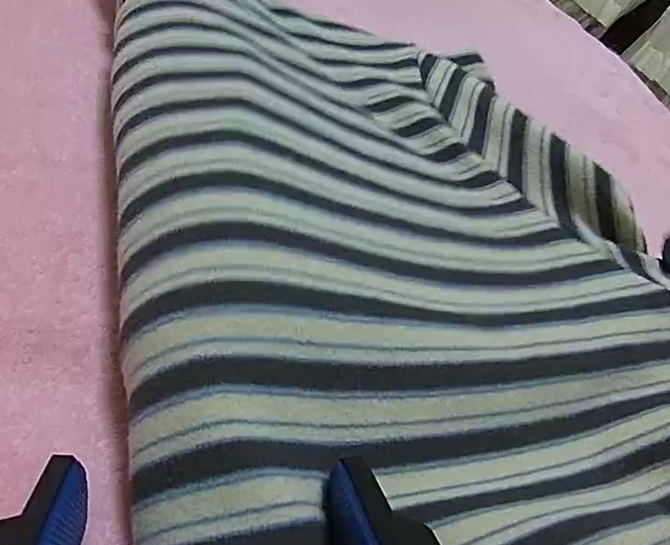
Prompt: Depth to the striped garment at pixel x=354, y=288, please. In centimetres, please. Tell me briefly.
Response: The estimated depth of the striped garment at pixel x=354, y=288 from the camera is 15.9cm.

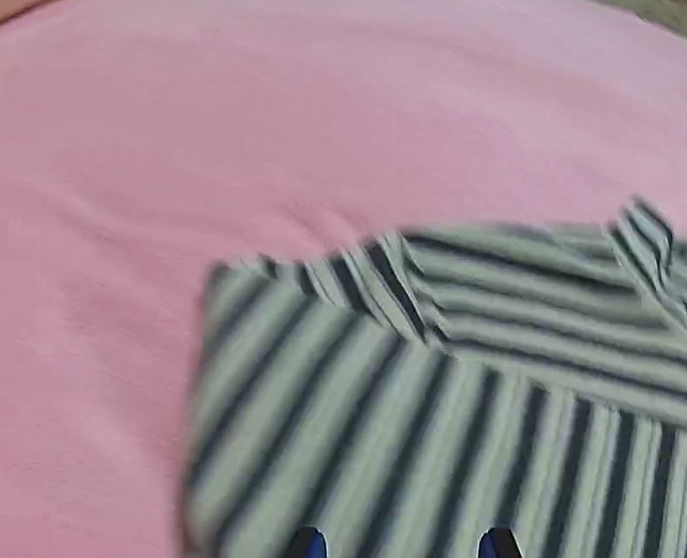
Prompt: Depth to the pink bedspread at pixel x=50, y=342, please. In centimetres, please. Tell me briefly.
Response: The estimated depth of the pink bedspread at pixel x=50, y=342 from the camera is 18.4cm.

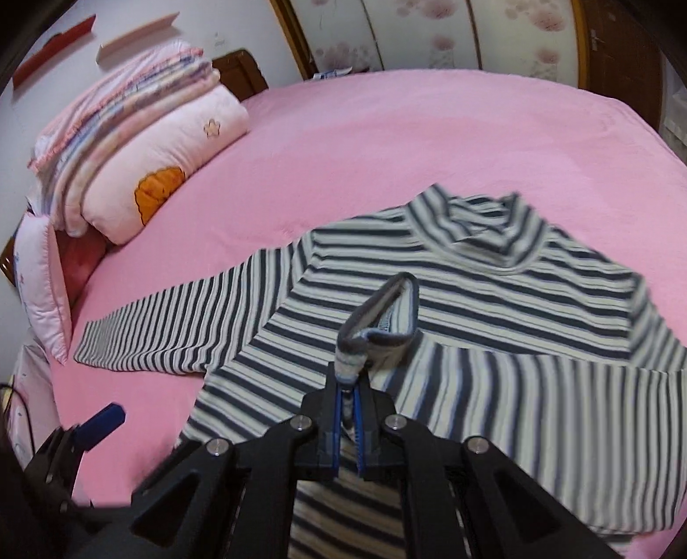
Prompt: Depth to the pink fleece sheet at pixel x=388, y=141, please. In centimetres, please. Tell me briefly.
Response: The estimated depth of the pink fleece sheet at pixel x=388, y=141 from the camera is 44.6cm.

